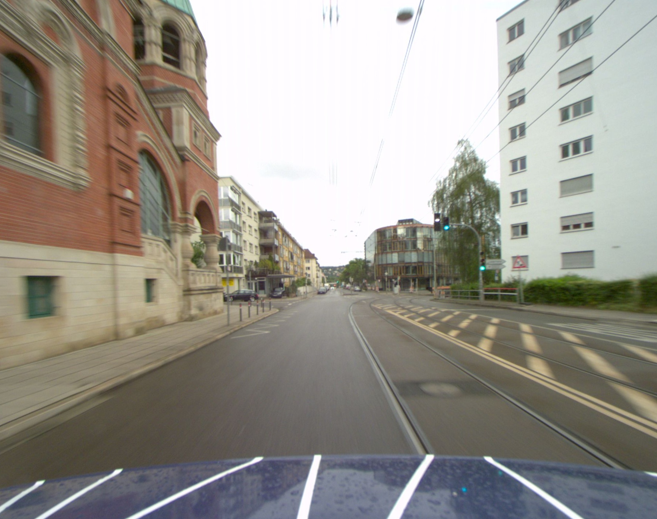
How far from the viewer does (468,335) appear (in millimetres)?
10550

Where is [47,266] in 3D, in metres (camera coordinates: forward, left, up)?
(7.58, 6.60, -0.18)

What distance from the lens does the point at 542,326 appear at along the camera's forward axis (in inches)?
502

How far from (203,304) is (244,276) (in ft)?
92.8

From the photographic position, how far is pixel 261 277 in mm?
57647

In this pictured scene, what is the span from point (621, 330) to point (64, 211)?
57.5ft

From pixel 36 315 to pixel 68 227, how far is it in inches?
90.5

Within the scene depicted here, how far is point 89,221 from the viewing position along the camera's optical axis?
360 inches

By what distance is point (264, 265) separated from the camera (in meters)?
48.0

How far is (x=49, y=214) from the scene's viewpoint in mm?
7820

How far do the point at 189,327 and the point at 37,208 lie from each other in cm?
741

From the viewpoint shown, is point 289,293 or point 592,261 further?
point 289,293

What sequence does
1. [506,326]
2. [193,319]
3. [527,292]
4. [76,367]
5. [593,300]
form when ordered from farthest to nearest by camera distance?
1. [527,292]
2. [593,300]
3. [193,319]
4. [506,326]
5. [76,367]

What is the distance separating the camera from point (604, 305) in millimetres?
15928

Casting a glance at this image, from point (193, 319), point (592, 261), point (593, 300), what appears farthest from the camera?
point (592, 261)

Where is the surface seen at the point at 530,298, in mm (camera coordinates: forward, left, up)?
(21386, -12771, -2560)

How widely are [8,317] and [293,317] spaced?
12681 mm

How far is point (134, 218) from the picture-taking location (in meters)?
11.1

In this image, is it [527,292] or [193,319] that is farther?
[527,292]

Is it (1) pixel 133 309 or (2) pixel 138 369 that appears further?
(1) pixel 133 309

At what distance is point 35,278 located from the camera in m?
7.24

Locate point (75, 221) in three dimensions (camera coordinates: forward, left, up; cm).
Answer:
(864, 667, 97)

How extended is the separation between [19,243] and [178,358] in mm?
4133
